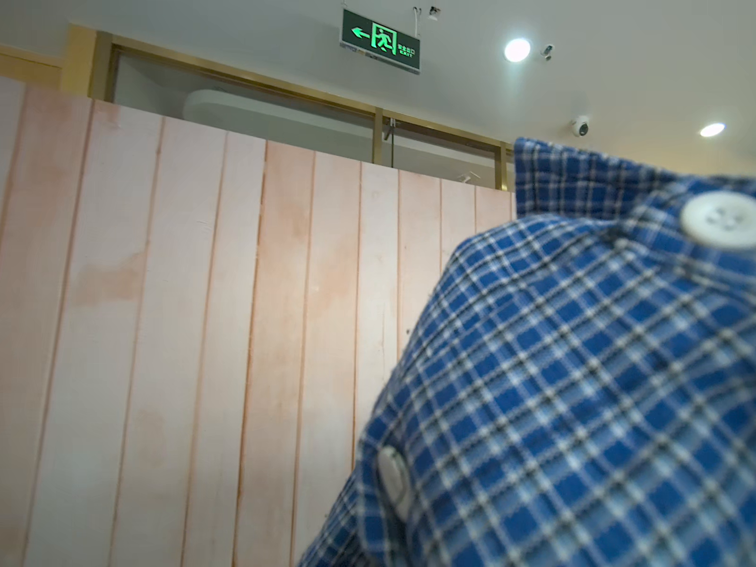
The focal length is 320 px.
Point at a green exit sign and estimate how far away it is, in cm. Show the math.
Pixel: (366, 36)
Edges: (341, 26), (418, 57)
Span in the image = √((418 − 341)² + (57 − 26)²) = 83 px
True span ≈ 35.0 cm
Depth = focal length × true span ÷ span in the image = 320 × 35.0 ÷ 83 = 134.9 cm
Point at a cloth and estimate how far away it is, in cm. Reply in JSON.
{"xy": [631, 404], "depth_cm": 5.6}
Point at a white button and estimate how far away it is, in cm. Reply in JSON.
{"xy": [725, 219], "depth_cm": 5.8}
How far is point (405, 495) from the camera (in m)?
0.07
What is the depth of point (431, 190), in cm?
55.4
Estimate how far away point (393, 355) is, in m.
0.49
